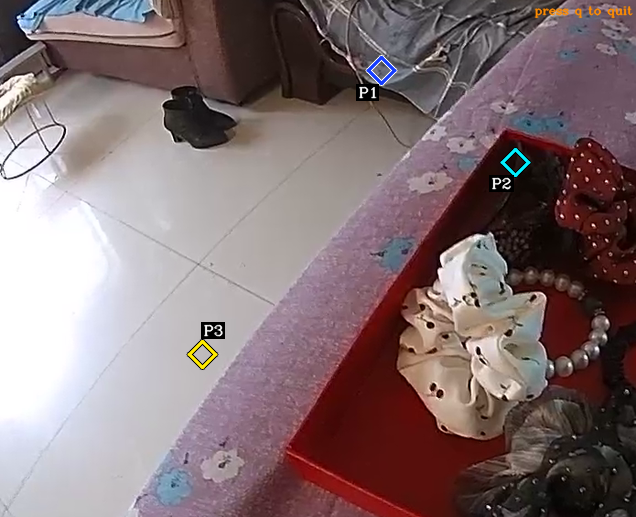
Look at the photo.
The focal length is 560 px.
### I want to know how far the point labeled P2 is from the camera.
The camera is 29.7 centimetres from the point labeled P2.

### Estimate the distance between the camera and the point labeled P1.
It's roughly 149.3 centimetres from the lens.

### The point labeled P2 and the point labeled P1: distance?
Estimated: 128.2 centimetres.

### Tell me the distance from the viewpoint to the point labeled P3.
The camera is 129.8 centimetres from the point labeled P3.

